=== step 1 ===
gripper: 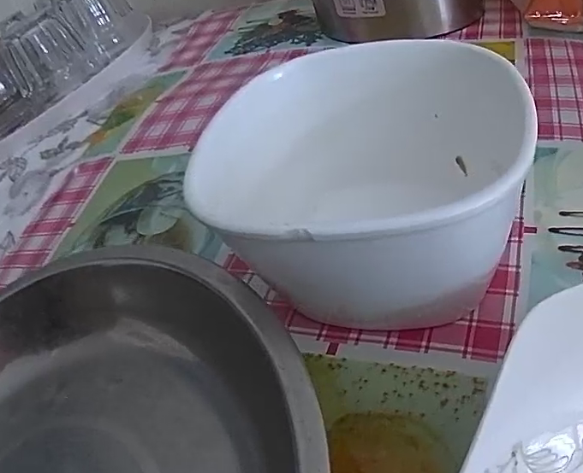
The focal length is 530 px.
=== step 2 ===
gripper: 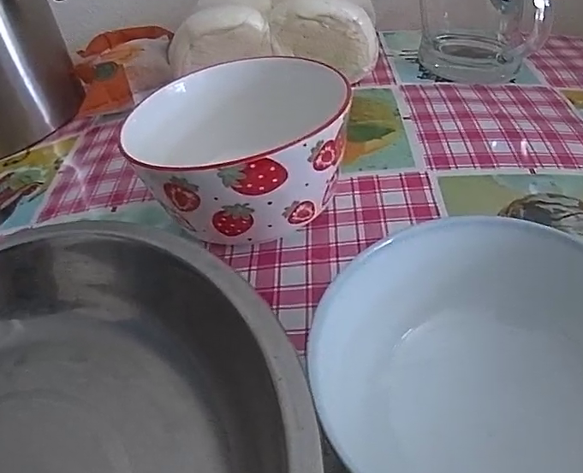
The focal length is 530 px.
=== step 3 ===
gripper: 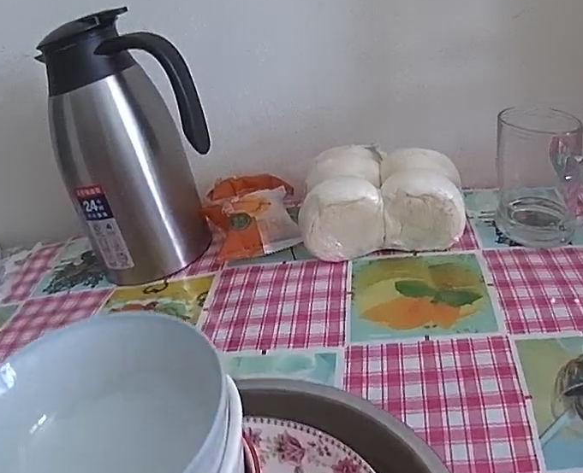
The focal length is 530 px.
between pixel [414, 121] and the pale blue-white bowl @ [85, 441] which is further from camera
pixel [414, 121]

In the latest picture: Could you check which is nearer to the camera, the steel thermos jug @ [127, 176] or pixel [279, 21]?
steel thermos jug @ [127, 176]

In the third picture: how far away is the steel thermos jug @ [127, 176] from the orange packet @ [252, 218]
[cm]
12.6

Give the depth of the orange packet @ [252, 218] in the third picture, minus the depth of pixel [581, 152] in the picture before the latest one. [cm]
21.5

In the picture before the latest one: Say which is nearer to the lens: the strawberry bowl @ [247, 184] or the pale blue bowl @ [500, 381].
pale blue bowl

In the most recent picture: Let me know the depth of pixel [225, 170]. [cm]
64.5

